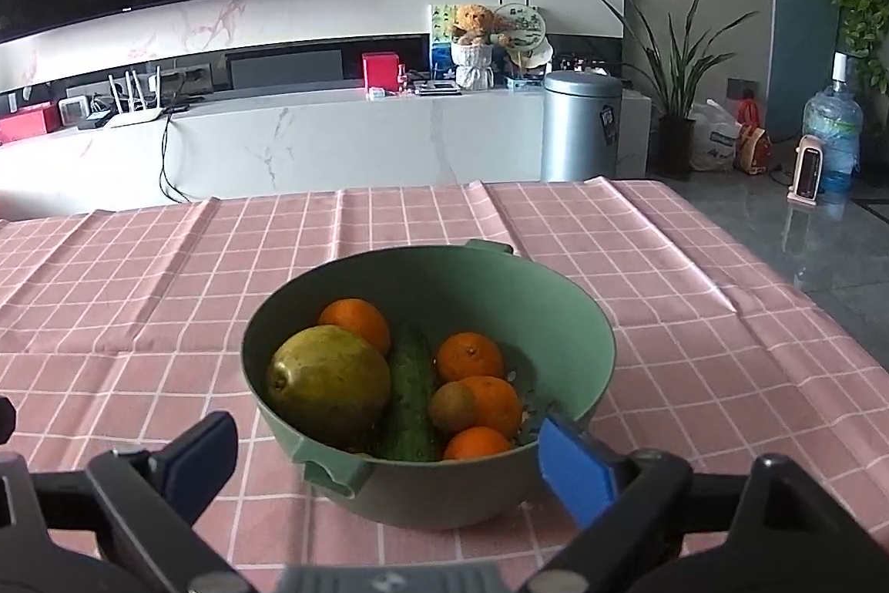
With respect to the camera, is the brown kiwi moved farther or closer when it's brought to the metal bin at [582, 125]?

farther

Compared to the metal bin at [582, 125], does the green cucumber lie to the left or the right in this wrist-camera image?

left

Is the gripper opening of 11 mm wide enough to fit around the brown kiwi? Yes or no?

No

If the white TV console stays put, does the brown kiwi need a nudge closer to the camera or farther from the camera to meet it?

farther

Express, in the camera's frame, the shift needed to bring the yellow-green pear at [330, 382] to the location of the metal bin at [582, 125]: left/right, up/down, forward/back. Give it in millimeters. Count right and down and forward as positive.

583, -504, 1300

